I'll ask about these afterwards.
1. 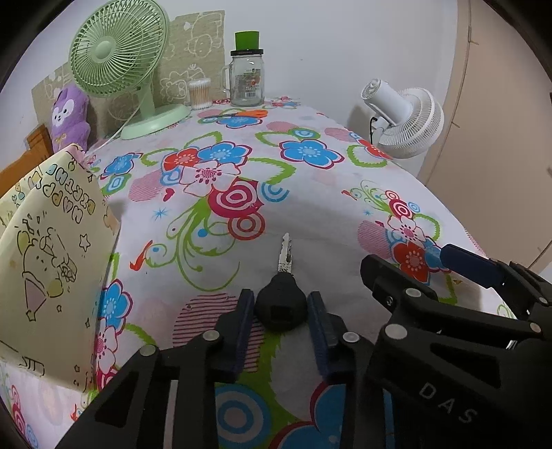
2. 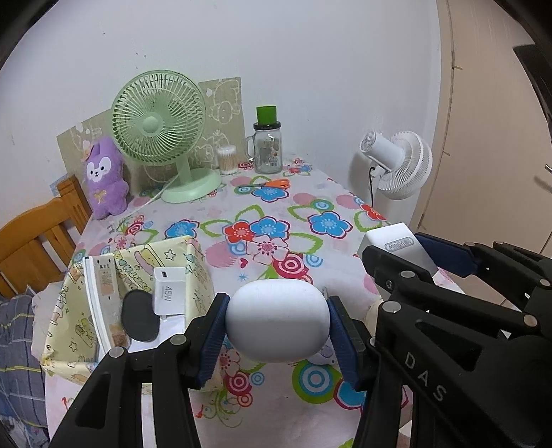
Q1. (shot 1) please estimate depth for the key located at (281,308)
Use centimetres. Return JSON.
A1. {"result_cm": 11.7}

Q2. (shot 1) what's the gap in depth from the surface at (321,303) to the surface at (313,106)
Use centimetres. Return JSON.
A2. {"result_cm": 48.8}

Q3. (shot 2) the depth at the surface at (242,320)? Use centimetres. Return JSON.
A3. {"result_cm": 9.7}

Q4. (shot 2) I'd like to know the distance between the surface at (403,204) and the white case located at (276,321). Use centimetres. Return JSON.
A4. {"result_cm": 136.3}

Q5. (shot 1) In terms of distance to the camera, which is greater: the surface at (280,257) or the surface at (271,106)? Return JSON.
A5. {"result": "surface at (271,106)"}

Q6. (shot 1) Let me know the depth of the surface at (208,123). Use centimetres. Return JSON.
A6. {"result_cm": 33.2}

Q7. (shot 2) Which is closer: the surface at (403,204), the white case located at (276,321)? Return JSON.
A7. {"result": "white case located at (276,321)"}

